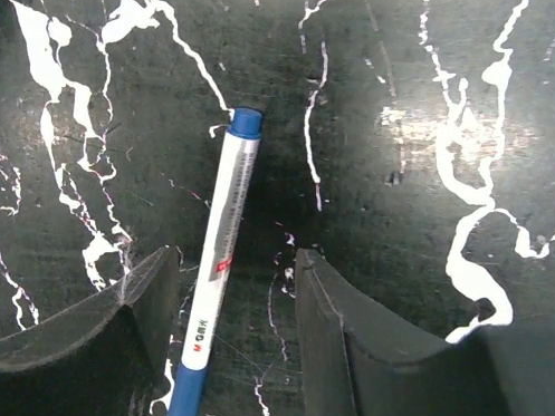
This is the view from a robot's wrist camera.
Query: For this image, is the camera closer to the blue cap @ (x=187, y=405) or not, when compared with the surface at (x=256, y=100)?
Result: No
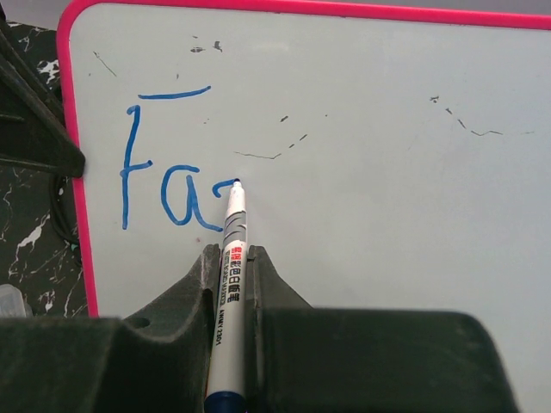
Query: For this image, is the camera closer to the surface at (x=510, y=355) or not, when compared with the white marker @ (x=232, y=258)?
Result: No
